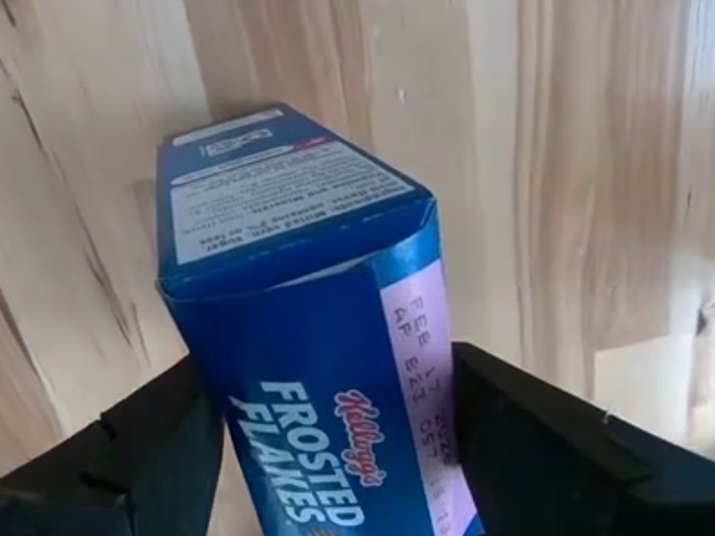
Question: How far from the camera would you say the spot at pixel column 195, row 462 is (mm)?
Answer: around 81mm

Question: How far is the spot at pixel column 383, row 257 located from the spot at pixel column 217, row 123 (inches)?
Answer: around 4.7in

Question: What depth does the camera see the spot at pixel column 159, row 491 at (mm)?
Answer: around 67mm

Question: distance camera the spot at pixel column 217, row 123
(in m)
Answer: around 0.182m

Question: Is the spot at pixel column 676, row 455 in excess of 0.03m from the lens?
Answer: yes

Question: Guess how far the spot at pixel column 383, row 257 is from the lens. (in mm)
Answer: around 82mm

